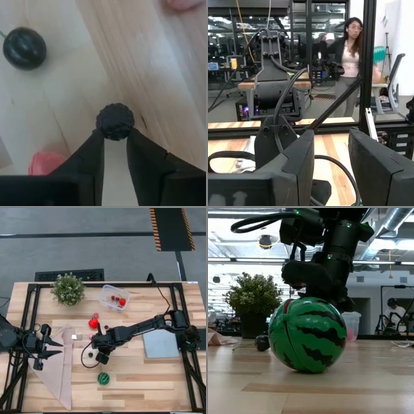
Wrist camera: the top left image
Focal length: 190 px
Current distance from fingertips to the dark bumpy berry @ (115, 119)? Use a full sentence.
The gap from the gripper tips to the dark bumpy berry @ (115, 119) is around 10 millimeters.
Gripper needs to face the dark cherry @ (25, 48). What's the shift across and up/down? Use a full sentence.
The planar move that aligns the end effector with the dark cherry @ (25, 48) is 52 millimeters left and 48 millimeters up.
Is the gripper going to be short of the dark cherry @ (25, 48) even after moving 40 millimeters in the direction it points? True or false?
False.
